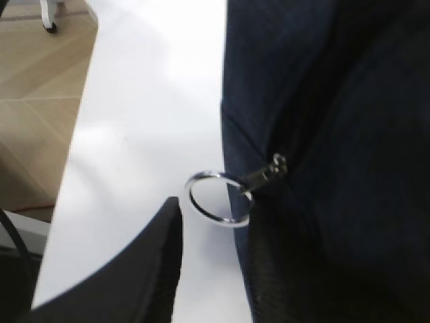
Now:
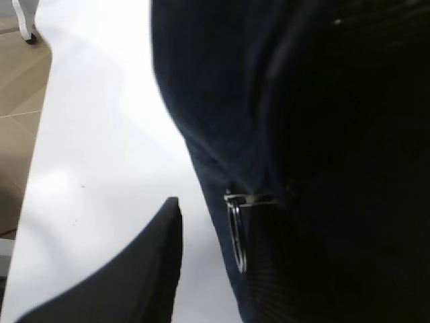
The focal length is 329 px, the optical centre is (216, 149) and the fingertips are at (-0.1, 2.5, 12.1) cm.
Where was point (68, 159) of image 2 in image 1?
[111, 114]
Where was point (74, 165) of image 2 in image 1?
[117, 120]
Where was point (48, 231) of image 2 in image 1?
[93, 174]
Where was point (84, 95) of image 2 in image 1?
[128, 60]
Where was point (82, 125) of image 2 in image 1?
[126, 86]
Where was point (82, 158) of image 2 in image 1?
[125, 114]
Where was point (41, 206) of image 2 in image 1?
[87, 153]
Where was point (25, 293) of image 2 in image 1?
[72, 230]
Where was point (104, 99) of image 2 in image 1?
[146, 65]
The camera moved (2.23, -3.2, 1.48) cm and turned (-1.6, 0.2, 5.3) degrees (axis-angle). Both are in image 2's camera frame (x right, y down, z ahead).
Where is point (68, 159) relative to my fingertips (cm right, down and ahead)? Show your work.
In image 1: (111, 114)
Lens distortion: small
With the camera's turn undone = (111, 114) rotated by (1.6, -0.2, -5.3) degrees = (106, 115)
Parallax in y = 115 - 159 = -44 px
Pixels from centre = 115 - 149 = -34 px
Depth = (focal length × move down - pixels from centre × move ahead) / parallax = (329 × (-3.2) - (-34) × 1.48) / (-44) = (-1052.8 - (-50.32)) / (-44) = -1002.48 / (-44) = 22.8 cm
Right of the camera = (x - centre x) × depth / focal length = (68 - 216) × 22.8 / 329 = -10.3 cm
Down from the camera = (y - centre y) × depth / focal length = (159 - 149) × 22.8 / 329 = 0.7 cm
Offset = (right, down, depth) - fingertips = (-10.3, 0.7, 22.8) - (-0.1, 2.5, 12.1) = (-10.2, -1.8, 10.7) cm
Between the fingers? no
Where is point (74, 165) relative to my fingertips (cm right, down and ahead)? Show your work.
In image 1: (117, 120)
Lens distortion: small
With the camera's turn undone = (117, 120) rotated by (1.6, -0.2, -5.3) degrees = (113, 120)
Parallax in y = 120 - 165 = -45 px
Pixels from centre = 120 - 149 = -29 px
Depth = (focal length × move down - pixels from centre × move ahead) / parallax = (329 × (-3.2) - (-29) × 1.48) / (-45) = (-1052.8 - (-42.92)) / (-45) = -1009.88 / (-45) = 22.4 cm
Right of the camera = (x - centre x) × depth / focal length = (74 - 216) × 22.4 / 329 = -9.7 cm
Down from the camera = (y - centre y) × depth / focal length = (165 - 149) × 22.4 / 329 = 1.1 cm
Offset = (right, down, depth) - fingertips = (-9.7, 1.1, 22.4) - (-0.1, 2.5, 12.1) = (-9.6, -1.4, 10.3) cm
Between the fingers? no
